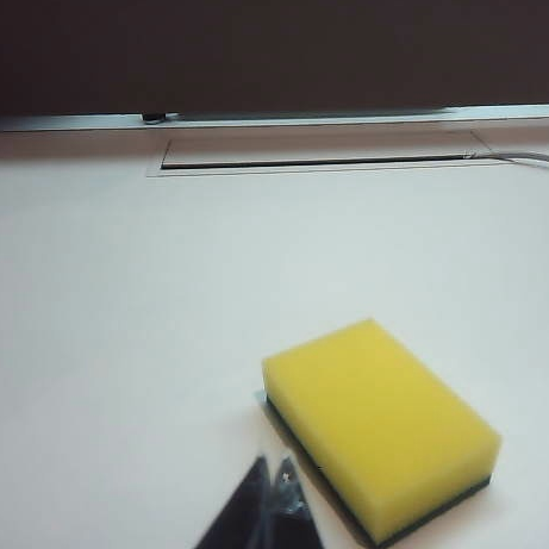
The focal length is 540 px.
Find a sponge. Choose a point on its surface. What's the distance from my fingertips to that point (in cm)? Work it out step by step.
Where the fingertips would meet: at (275, 481), depth ≈ 9.5 cm
Sponge: at (393, 438), depth ≈ 24.2 cm
Ahead = object depth - fingertip depth = 24.2 - 9.5 = 14.7 cm
Right of the fingertips ≈ 3.9 cm
Down from the fingertips ≈ 4.0 cm
Straight-line distance = √(ahead² + right² + down²) = √(14.7² + 3.9² + 4.0²) = 15.7 cm
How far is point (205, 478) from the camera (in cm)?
26.1
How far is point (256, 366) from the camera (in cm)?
32.6
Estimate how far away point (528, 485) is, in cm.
26.0
